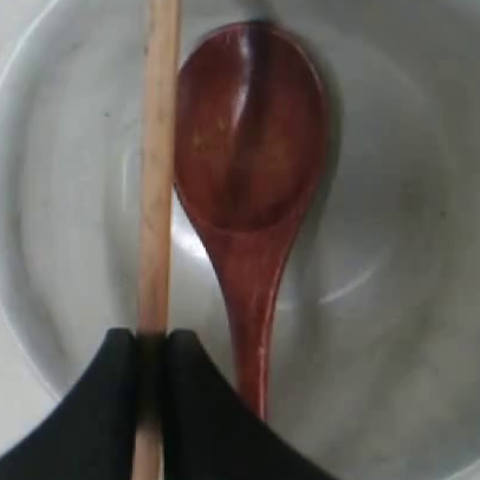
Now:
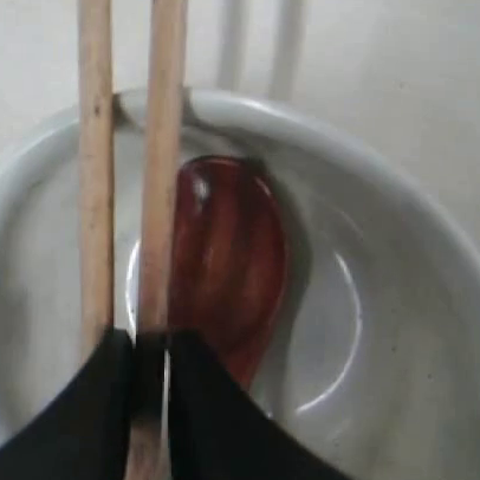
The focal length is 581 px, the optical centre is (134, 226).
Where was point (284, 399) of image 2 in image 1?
[321, 283]
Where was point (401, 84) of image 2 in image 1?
out of view
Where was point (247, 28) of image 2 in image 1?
out of view
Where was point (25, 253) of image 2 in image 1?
[47, 137]
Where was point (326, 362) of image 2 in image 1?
[366, 238]
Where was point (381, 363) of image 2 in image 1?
[426, 230]
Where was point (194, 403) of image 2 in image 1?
on the gripper
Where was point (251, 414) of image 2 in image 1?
on the gripper
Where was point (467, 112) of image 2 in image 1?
out of view
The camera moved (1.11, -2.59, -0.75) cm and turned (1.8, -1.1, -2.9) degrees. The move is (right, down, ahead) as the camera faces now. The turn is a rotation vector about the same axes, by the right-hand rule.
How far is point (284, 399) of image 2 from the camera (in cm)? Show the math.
Match in image 1: (321, 283)
Lens distortion: small
With the camera's turn undone = (321, 283) rotated by (-1.8, 1.1, 2.9) degrees = (331, 312)
Shift in y = 312 − 399 = -87 px
Pixels from centre = 312 − 226 = 86 px
Depth = (focal length × move down − pixels from centre × move ahead) / shift = (581 × (-2.59) − 86 × (-0.75)) / (-87) = (-1504.79 − (-64.5)) / (-87) = -1440.29 / (-87) = 16.6 cm
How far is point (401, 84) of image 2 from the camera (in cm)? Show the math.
Match in image 1: out of view, so can't triangulate
Depth by eye ≈ 14.1 cm
